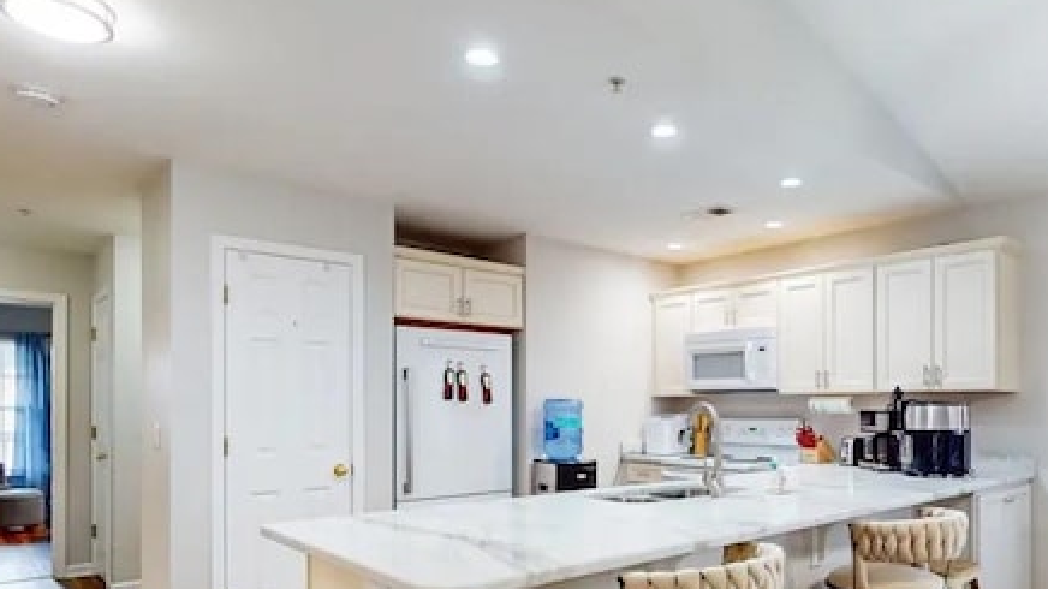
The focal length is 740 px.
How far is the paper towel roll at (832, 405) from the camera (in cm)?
471.9
